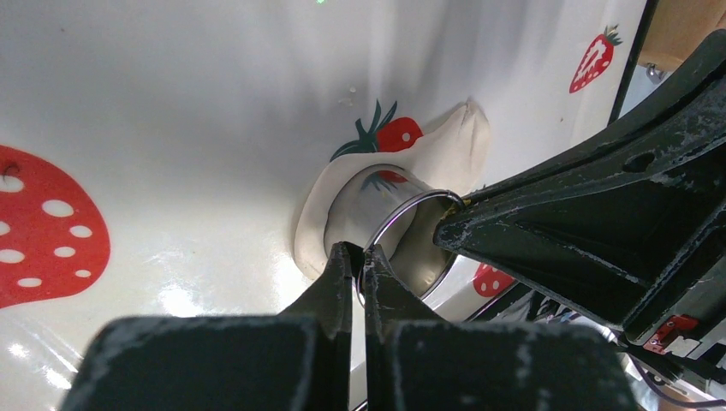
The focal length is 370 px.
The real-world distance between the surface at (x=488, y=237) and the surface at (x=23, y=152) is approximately 15.3 cm.
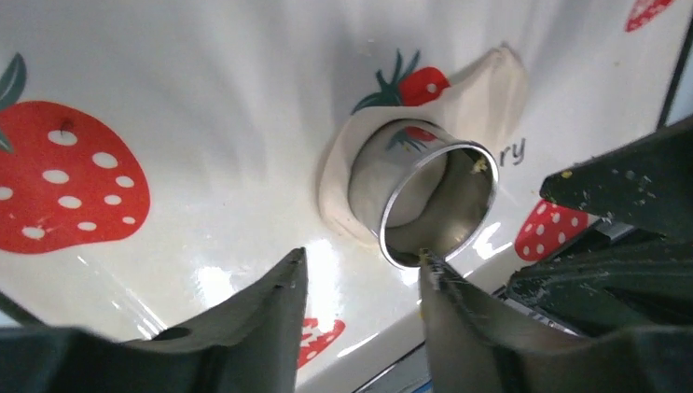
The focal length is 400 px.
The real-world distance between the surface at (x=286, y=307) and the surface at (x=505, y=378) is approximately 7.5 cm.
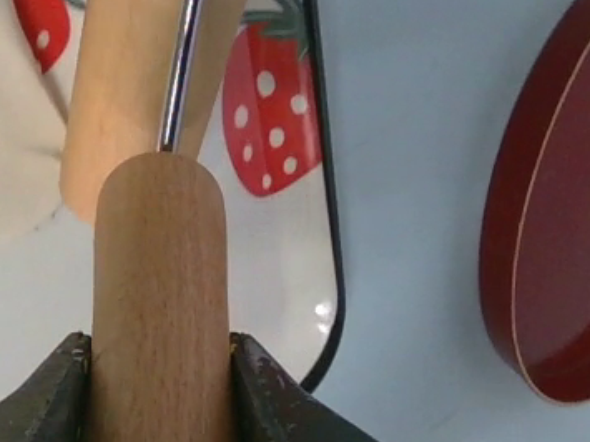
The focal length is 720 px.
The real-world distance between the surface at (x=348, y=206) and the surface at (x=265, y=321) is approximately 6.5 cm.
